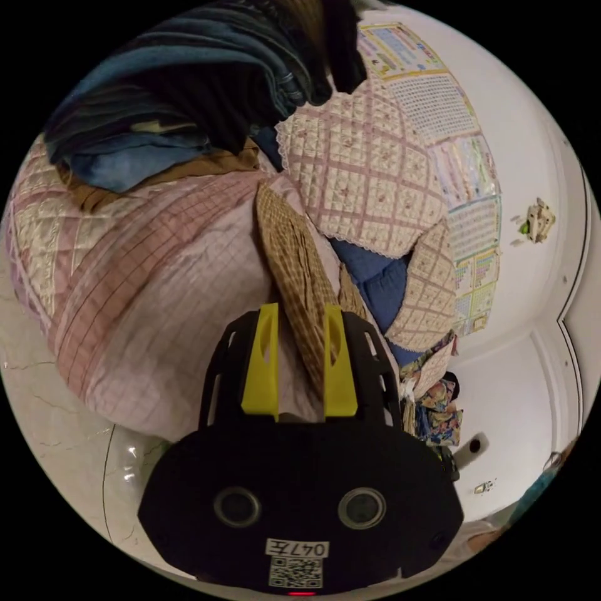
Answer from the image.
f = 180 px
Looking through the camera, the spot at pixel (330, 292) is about 58.9 cm away.
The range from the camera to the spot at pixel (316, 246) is 69.2 cm.
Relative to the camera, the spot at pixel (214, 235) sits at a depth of 28.7 cm.
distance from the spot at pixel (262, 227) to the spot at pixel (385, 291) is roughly 98.1 cm
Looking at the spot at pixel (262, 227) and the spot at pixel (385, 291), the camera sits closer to the spot at pixel (262, 227).
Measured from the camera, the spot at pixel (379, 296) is 112.8 cm away.
